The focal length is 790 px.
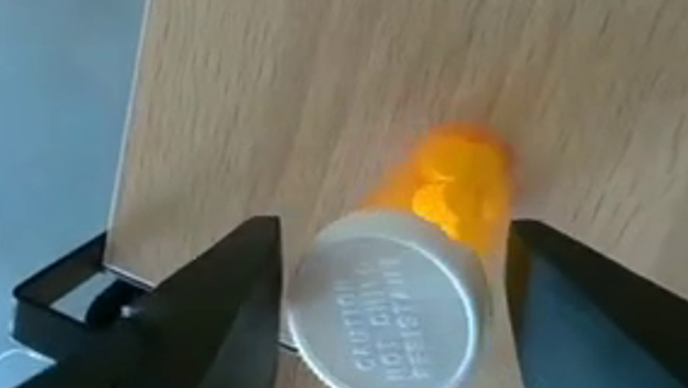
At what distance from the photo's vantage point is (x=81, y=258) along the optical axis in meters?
0.192

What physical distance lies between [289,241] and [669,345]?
110 millimetres

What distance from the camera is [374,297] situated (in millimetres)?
103

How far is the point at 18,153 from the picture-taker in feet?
3.116

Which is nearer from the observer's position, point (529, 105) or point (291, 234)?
point (529, 105)

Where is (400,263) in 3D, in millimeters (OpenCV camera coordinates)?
(7, 9, 101)

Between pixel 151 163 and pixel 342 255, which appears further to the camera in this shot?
pixel 151 163

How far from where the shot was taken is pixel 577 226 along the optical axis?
0.151m

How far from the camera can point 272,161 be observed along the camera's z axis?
0.550ft

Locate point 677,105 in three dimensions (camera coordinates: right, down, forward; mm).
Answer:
(59, -16, 138)

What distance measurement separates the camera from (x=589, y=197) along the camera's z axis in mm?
149

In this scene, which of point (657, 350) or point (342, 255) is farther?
point (342, 255)

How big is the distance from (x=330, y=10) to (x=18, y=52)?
33.46 inches

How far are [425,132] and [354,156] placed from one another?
1.6 centimetres

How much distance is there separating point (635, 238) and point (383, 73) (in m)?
0.057

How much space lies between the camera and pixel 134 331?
73 mm

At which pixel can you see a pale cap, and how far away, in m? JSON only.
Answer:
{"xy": [388, 314], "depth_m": 0.104}

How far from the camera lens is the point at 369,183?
0.162m
